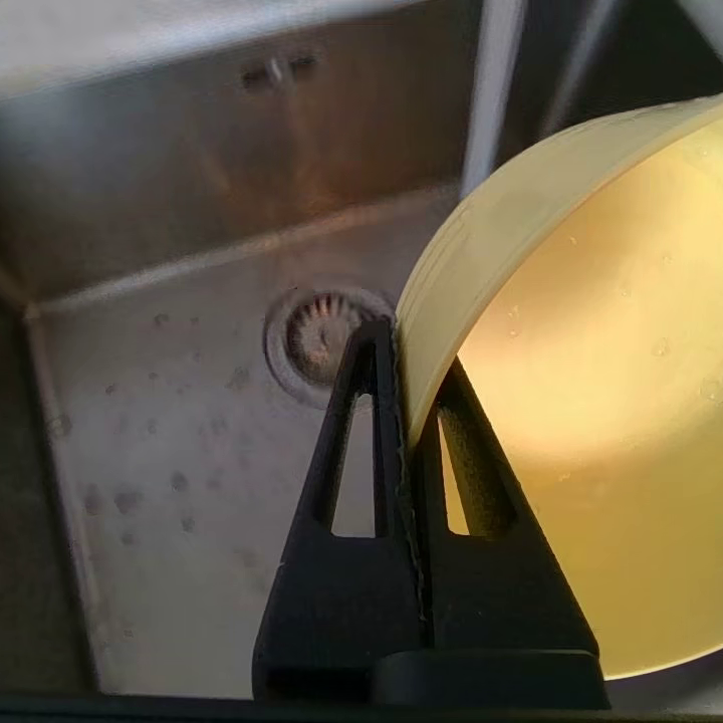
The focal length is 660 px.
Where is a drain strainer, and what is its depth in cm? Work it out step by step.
Pixel: (317, 314)
Edge pixels: (280, 383), (350, 286)
Apparent size = sqrt((350 - 280)^2 + (383 - 286)^2) = 120 px
True size: about 9.8 cm
Distance from the camera = focal length * true size / apparent size = 660 * 9.8 / 120 = 53.9 cm
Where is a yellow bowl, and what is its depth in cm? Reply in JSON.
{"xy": [688, 287], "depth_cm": 17.0}
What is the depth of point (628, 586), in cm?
16.7
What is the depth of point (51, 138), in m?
0.384
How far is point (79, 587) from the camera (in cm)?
45.0
